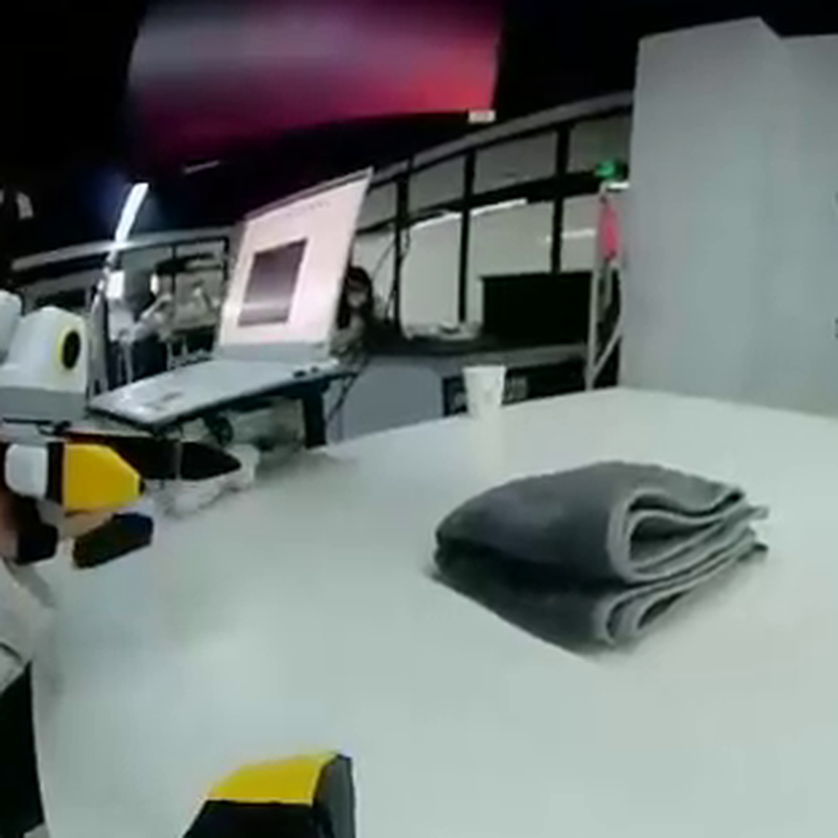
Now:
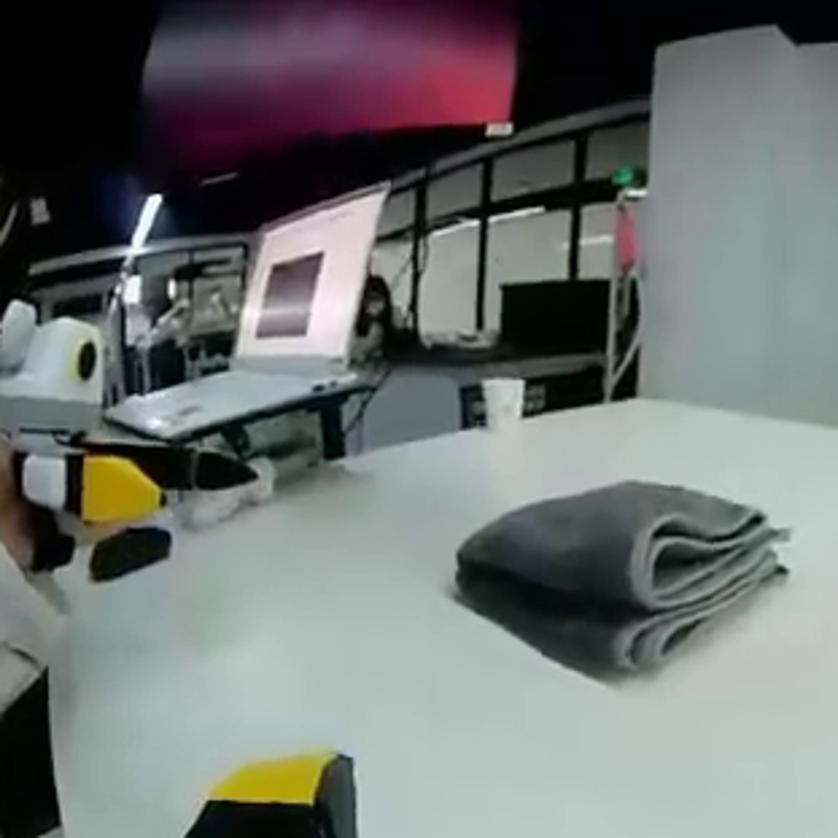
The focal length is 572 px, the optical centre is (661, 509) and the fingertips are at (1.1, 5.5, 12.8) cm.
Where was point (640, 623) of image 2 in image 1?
[618, 596]
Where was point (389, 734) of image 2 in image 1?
[375, 724]
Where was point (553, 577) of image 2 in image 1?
[534, 551]
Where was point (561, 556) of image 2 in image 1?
[542, 530]
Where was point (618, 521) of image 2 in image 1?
[596, 495]
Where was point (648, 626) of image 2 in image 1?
[625, 598]
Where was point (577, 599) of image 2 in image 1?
[559, 574]
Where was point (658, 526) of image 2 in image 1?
[635, 499]
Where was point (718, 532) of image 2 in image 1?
[696, 507]
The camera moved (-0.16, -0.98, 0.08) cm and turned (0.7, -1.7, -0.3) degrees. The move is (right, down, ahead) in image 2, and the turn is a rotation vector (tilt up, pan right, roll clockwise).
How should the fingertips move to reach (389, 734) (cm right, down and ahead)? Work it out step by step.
In image 1: (375, 724)
Lens distortion: too large to triangulate
Depth ≈ 24.9 cm
Right of the camera ≈ -13.7 cm
Down from the camera ≈ 11.3 cm
From the fingertips = (right, down, depth) − fingertips = (-13.7, 11.3, 24.9) − (1.1, 5.5, 12.8) = (-14.8, 5.8, 12.1) cm
Between the fingers? no
